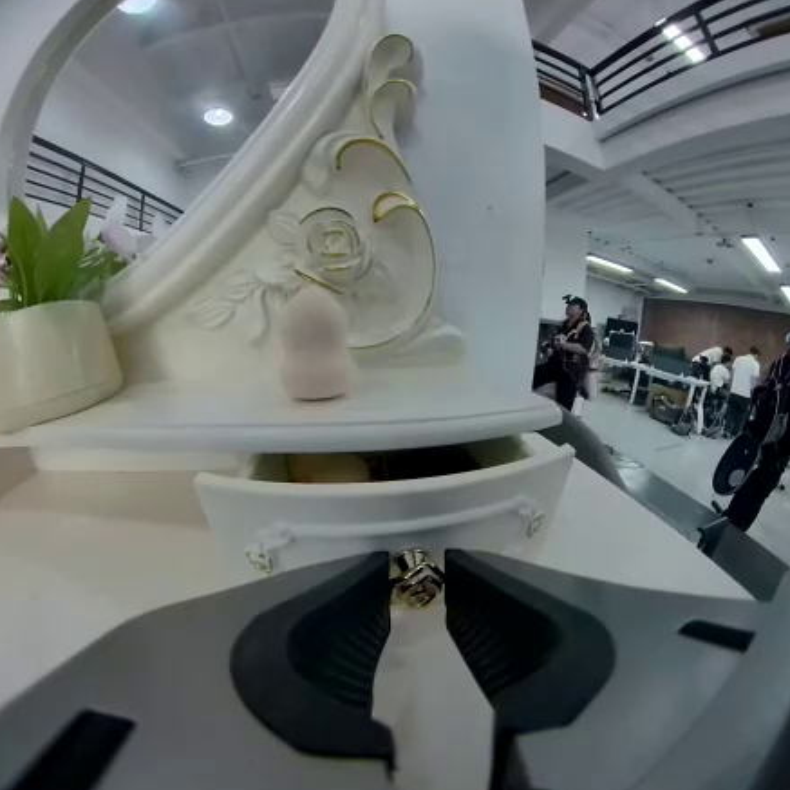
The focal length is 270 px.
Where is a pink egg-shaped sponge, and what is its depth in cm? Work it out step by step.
Pixel: (315, 347)
Endpoints: (281, 344), (344, 342)
Size in the image = √((344 − 281)² + (344 − 342)²) = 63 px
Physical size ≈ 3.2 cm
Distance = focal length × physical size ÷ size in the image = 270 × 3.2 ÷ 63 = 13.7 cm
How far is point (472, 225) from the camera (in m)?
0.243
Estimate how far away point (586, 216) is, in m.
2.803
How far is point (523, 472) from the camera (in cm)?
11.2
